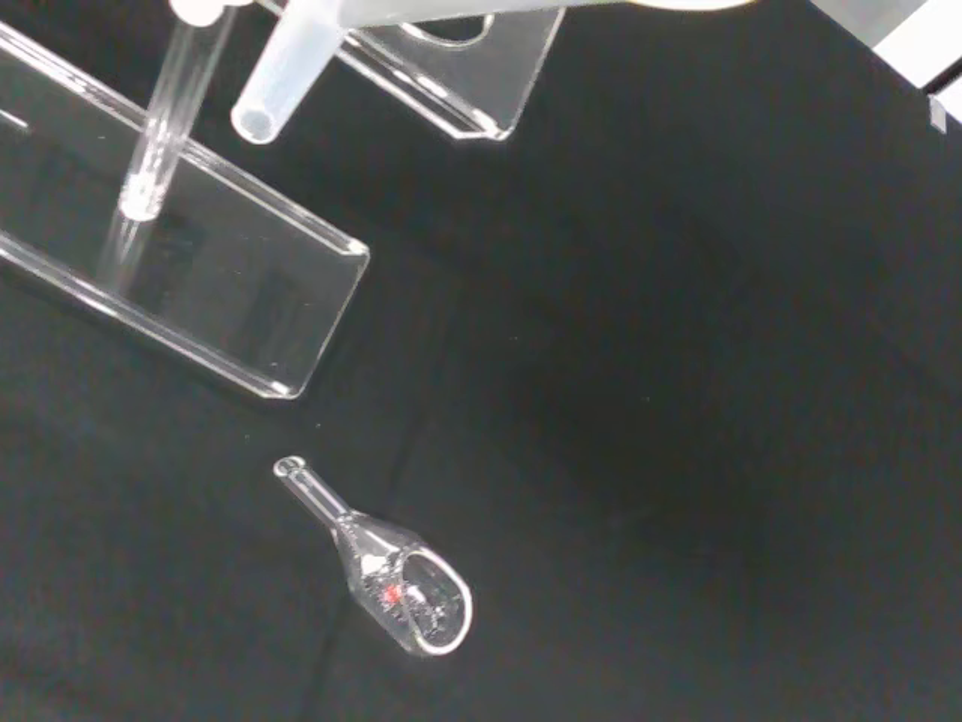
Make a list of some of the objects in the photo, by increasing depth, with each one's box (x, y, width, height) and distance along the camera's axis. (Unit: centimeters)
1. clear acrylic stand: [337, 9, 227, 131]; 27.6 cm
2. clear glass test tube: [119, 8, 118, 213]; 32.2 cm
3. clear acrylic stand: [0, 24, 368, 375]; 42.4 cm

